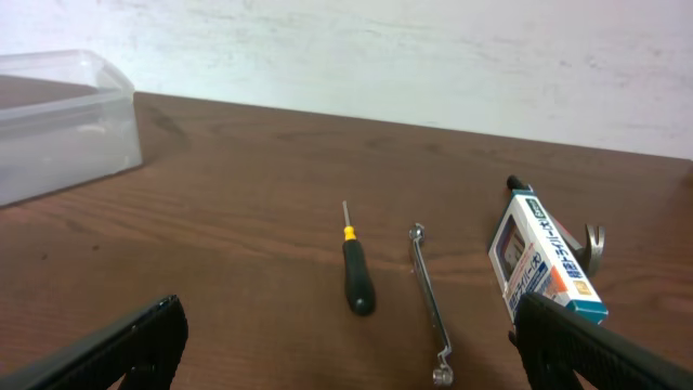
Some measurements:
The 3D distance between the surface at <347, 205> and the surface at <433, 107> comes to 28.7 cm.
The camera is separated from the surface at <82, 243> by 32.4 cm.
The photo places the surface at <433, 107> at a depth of 59.4 cm.
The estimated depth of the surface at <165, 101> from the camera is 59.8 cm.
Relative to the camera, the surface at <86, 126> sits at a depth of 35.8 cm.
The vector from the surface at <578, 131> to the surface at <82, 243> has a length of 71.2 cm.
